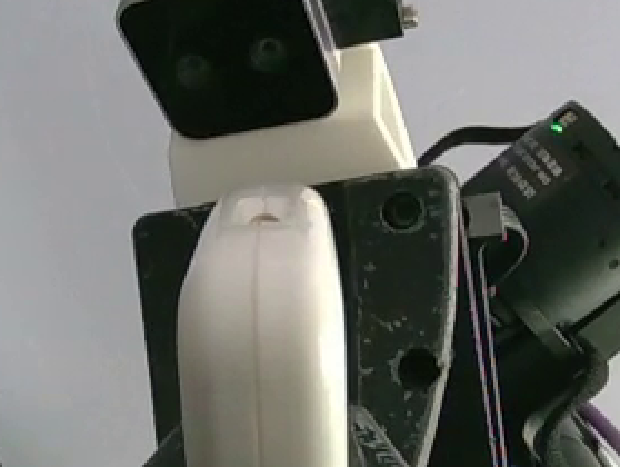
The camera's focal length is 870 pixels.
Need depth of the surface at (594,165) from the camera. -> 255 millimetres
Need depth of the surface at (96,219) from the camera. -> 660 millimetres
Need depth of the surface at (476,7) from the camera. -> 653 millimetres
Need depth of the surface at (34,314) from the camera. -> 668 millimetres
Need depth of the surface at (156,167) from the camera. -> 657 millimetres
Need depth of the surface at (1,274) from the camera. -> 660 millimetres
